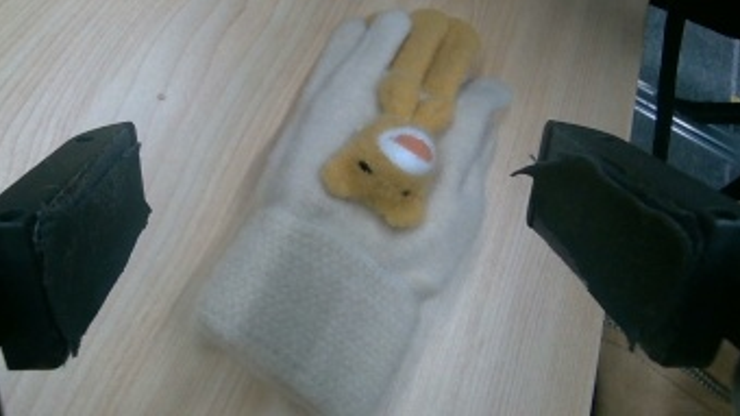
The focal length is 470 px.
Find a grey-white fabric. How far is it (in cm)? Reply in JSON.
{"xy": [325, 279], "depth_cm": 18.7}
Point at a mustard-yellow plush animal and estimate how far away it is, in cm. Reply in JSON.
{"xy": [379, 170], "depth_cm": 17.0}
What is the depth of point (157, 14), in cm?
25.1
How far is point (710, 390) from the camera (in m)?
0.209
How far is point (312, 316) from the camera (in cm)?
18.2
